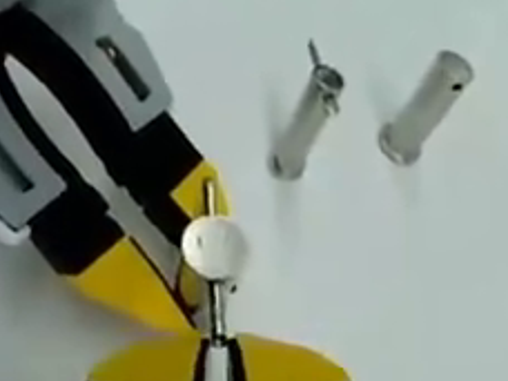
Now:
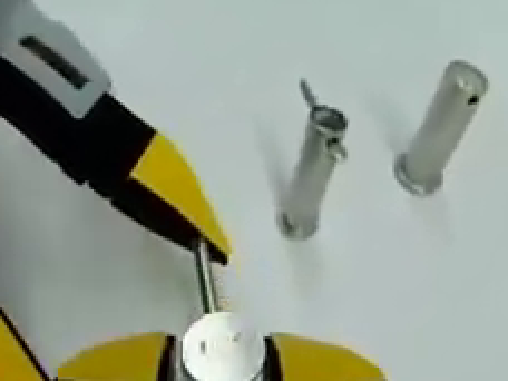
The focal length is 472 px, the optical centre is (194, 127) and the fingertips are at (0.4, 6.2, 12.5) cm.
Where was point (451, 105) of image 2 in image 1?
[437, 88]
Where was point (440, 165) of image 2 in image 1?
[420, 140]
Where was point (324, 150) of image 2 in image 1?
[320, 103]
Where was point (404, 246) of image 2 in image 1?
[377, 209]
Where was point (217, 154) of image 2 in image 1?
[221, 100]
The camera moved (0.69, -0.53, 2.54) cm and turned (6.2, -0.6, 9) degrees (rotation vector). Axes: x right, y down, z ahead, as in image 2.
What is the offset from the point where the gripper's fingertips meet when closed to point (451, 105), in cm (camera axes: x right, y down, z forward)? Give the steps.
Match in image 1: (437, 88)
Lens distortion: too large to triangulate
Depth by eye ≈ 17.0 cm
Right of the camera ≈ 10.3 cm
Down from the camera ≈ -0.9 cm
From the fingertips = (right, down, depth) - fingertips = (10.3, -0.9, 17.0) - (0.4, 6.2, 12.5) = (9.9, -7.1, 4.5) cm
Is that point where the fingertips would close? no
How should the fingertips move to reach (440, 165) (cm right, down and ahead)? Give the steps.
Match in image 1: (420, 140)
Lens distortion: too large to triangulate
Depth by eye ≈ 19.3 cm
Right of the camera ≈ 11.1 cm
Down from the camera ≈ 1.7 cm
From the fingertips = (right, down, depth) - fingertips = (11.1, 1.7, 19.3) - (0.4, 6.2, 12.5) = (10.7, -4.5, 6.8) cm
Is that point where the fingertips would close? no
